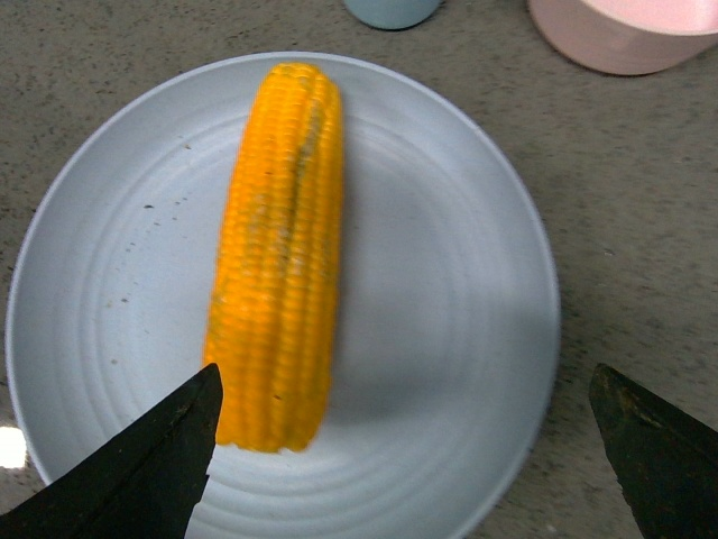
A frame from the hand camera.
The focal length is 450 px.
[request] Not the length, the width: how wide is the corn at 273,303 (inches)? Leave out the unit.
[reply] 1.8
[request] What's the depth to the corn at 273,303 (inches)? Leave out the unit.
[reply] 6.1
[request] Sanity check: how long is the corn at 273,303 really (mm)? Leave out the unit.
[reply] 151
